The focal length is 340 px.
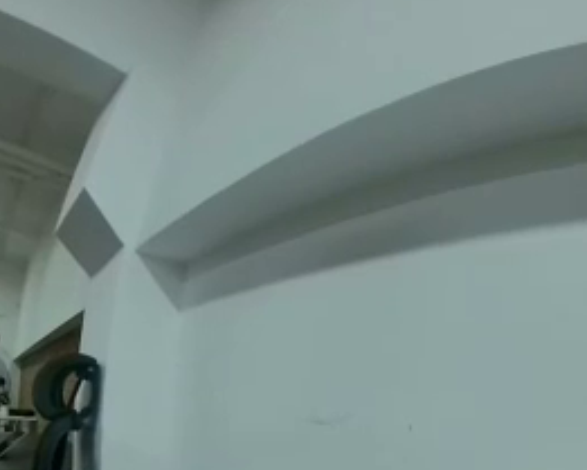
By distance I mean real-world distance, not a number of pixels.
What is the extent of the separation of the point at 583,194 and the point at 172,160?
0.959 metres

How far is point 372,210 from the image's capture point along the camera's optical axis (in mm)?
630

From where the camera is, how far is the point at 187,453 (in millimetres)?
763

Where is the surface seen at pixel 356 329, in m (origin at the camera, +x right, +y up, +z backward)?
(0.103, -0.154, -0.548)

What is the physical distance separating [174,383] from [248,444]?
0.376 metres

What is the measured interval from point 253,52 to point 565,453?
1046 mm

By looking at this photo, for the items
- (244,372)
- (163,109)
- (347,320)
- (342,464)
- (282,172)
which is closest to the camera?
(342,464)

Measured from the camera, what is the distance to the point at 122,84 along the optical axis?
1.236 metres

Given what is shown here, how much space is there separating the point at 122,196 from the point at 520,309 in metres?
1.027

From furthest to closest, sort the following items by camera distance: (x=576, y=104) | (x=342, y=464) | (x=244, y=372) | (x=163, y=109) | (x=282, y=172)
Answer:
(x=163, y=109)
(x=244, y=372)
(x=282, y=172)
(x=342, y=464)
(x=576, y=104)

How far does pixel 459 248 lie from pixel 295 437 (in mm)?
438

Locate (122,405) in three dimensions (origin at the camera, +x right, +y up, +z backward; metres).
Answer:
(-0.471, -0.410, -0.802)

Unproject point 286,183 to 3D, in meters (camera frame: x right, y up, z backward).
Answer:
(-0.013, 0.097, -0.675)

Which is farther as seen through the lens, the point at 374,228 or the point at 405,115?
the point at 374,228

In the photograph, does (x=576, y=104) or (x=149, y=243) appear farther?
(x=149, y=243)

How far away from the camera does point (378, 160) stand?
1.928 feet

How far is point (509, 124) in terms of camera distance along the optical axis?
457mm

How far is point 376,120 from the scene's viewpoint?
1.664ft

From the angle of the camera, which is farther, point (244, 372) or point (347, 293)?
point (244, 372)

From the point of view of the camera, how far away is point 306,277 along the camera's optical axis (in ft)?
2.227

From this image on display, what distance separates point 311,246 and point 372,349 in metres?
0.264

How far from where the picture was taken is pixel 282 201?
2.404 ft

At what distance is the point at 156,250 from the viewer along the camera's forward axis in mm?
987
